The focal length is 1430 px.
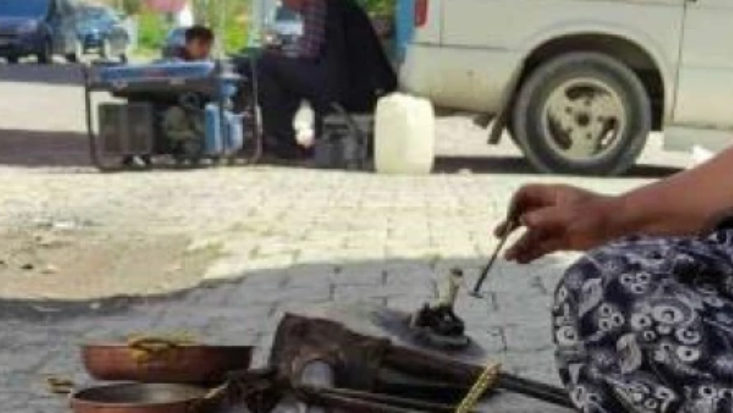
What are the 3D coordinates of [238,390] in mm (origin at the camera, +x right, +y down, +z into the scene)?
(-288, 417, 3225)

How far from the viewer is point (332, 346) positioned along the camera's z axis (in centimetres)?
327

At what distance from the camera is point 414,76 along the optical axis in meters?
9.58

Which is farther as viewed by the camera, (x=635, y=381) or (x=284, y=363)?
(x=284, y=363)

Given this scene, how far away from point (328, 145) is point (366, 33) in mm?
937

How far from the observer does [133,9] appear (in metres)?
76.7

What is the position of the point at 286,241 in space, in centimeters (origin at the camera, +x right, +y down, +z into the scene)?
(-37, 16, 662)

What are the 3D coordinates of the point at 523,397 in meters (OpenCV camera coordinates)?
(0.42, 0.51, 3.79)

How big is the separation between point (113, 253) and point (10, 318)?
158cm

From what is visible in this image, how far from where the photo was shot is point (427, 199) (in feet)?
27.2

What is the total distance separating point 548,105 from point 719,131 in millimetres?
1142

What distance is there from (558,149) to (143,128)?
2.81 metres

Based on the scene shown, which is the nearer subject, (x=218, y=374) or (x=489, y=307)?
(x=218, y=374)

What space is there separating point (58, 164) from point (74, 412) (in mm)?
7271

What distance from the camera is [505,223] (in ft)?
9.24

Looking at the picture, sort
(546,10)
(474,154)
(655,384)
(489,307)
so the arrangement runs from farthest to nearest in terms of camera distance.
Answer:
1. (474,154)
2. (546,10)
3. (489,307)
4. (655,384)

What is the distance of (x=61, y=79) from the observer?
24.4 metres

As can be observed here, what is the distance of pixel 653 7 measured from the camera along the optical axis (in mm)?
9220

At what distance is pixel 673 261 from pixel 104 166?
7.73 metres

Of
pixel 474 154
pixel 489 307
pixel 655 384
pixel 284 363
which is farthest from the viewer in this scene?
pixel 474 154

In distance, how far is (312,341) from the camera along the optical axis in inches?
130

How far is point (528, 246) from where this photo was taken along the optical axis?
110 inches
